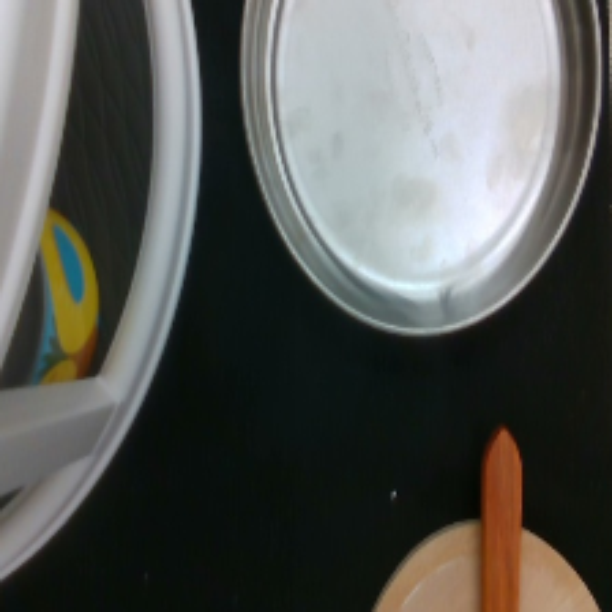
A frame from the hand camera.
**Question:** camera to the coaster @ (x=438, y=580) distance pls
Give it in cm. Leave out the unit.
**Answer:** 31.5

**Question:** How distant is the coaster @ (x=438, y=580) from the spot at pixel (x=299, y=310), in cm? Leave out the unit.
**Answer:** 10.7

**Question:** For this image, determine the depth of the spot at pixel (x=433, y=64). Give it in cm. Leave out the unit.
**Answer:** 32.4

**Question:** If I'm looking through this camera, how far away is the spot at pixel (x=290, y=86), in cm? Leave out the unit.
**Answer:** 32.3

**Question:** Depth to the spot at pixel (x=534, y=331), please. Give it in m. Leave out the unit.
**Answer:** 0.322

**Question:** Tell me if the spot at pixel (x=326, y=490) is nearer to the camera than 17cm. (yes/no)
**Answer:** No.

